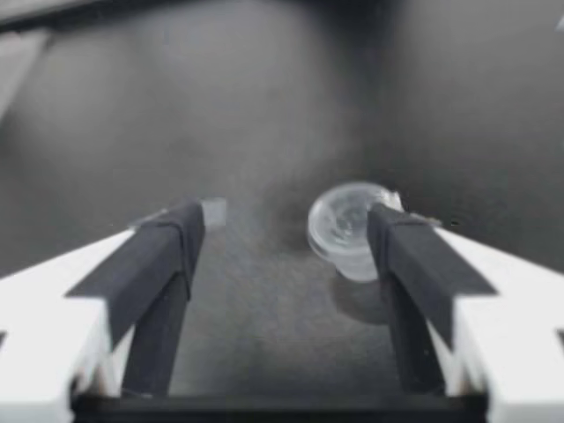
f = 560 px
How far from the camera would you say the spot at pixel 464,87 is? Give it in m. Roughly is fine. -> Around 0.37 meters.
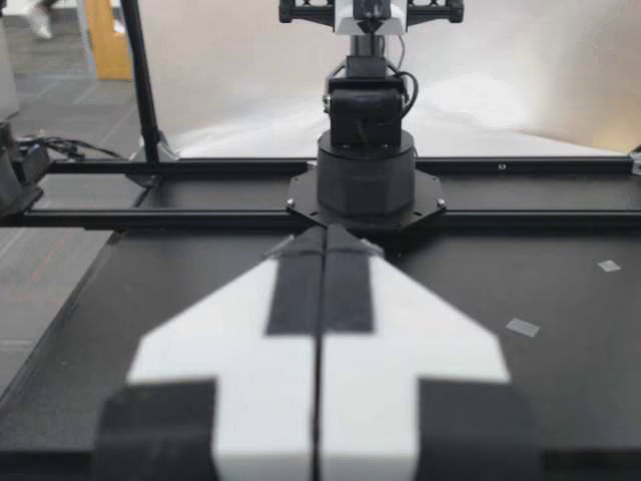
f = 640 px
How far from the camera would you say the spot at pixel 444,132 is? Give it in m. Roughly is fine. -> Around 1.07 meters.
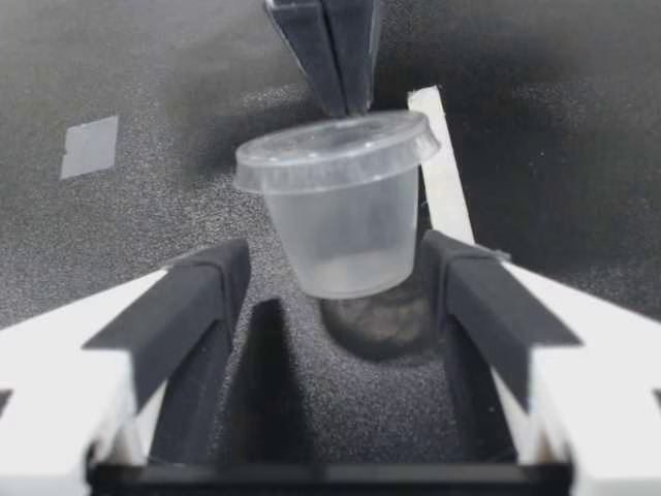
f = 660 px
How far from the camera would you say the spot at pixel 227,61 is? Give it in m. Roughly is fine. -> Around 0.22 meters.
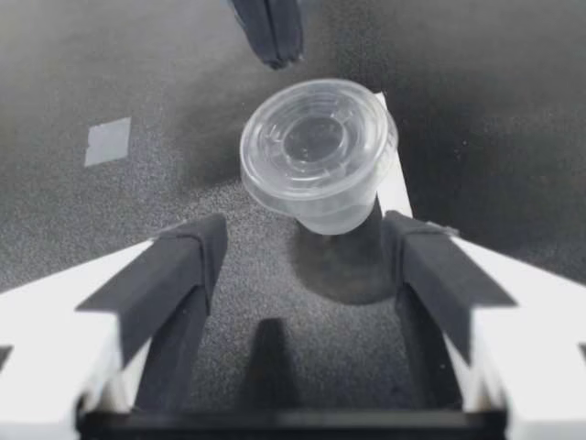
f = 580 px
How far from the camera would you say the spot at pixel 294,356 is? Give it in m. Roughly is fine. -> Around 0.17 meters.
